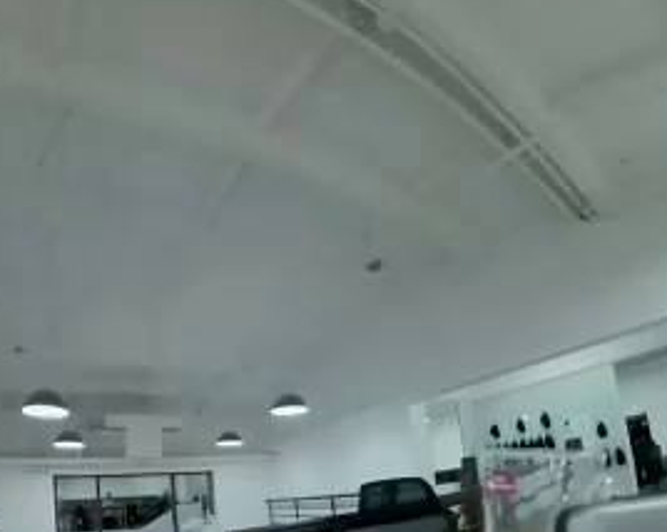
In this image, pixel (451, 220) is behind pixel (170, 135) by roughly 0.9 m.
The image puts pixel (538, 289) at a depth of 3.6 m.
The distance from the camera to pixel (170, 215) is 3.6 m.
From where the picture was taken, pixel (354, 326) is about 5.7 m away.
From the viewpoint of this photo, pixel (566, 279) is 3.4 m away.
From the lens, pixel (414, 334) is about 4.8 m away.
